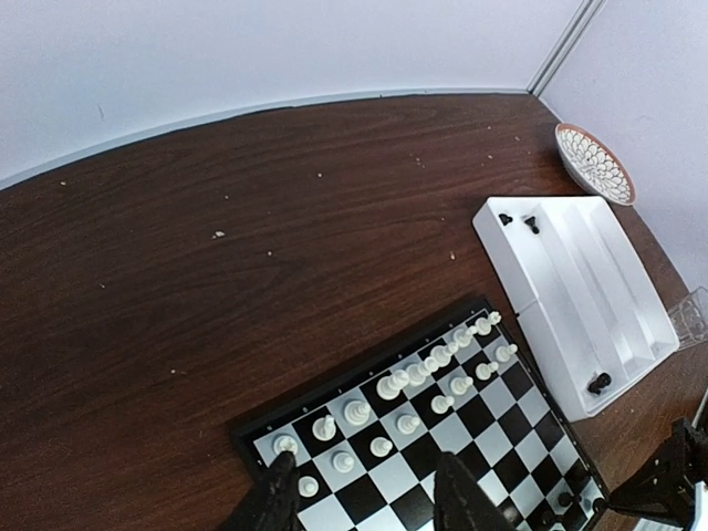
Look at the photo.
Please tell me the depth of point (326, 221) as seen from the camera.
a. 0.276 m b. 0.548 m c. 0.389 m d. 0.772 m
c
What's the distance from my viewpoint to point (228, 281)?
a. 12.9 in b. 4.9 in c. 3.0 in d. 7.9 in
a
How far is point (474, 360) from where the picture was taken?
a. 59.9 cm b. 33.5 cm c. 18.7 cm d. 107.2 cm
b
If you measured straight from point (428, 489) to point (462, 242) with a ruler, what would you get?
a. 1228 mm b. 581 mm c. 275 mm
c
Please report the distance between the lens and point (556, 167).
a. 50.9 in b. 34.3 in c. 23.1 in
c
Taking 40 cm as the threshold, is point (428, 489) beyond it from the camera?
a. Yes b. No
b
